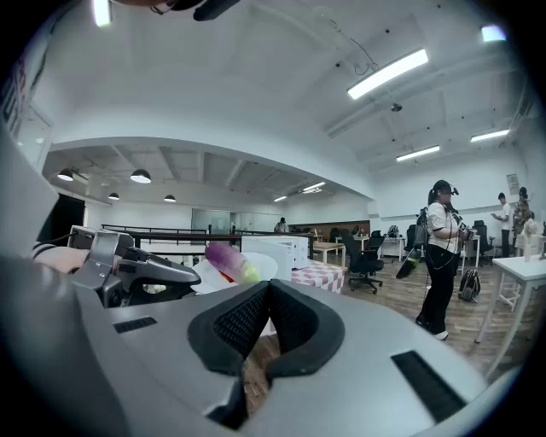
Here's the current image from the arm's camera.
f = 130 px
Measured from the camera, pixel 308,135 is 2.5m away.
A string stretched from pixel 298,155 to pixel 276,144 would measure 0.5m.
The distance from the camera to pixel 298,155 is 2.3m.
